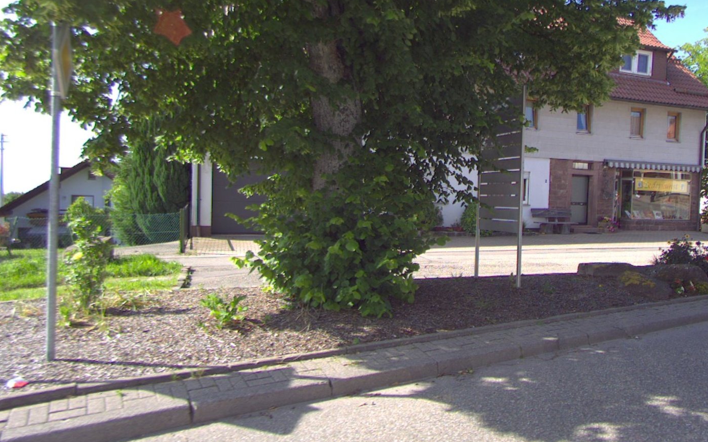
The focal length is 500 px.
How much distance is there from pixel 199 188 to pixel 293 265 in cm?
1123

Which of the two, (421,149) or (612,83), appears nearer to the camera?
(421,149)

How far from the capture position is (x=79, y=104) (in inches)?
206

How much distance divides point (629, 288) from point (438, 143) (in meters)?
3.55

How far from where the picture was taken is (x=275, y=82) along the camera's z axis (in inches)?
206

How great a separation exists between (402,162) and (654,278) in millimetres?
4140

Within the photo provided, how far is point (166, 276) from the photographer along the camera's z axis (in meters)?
9.48

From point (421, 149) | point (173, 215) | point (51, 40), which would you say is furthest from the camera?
point (173, 215)

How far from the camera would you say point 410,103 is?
16.9 feet

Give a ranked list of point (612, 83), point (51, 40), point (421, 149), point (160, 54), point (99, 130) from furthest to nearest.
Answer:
point (612, 83)
point (421, 149)
point (99, 130)
point (160, 54)
point (51, 40)

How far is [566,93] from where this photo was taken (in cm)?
629

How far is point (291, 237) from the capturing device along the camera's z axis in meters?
5.97

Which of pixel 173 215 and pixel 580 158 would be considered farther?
pixel 580 158

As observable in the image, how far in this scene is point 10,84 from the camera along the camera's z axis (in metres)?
5.13

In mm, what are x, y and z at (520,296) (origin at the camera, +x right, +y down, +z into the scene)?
(2149, 941, 6371)

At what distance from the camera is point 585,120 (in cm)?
2034

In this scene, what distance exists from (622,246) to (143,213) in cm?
1512

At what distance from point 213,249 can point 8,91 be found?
29.3ft

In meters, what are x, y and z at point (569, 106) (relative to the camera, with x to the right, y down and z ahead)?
(3.08, -1.56, 6.92)

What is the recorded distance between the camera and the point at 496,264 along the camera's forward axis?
11.3 metres

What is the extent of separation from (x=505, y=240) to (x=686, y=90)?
42.9ft

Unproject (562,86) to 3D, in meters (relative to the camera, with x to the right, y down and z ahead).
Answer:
(2.71, -1.68, 6.28)

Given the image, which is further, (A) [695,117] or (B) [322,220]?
(A) [695,117]
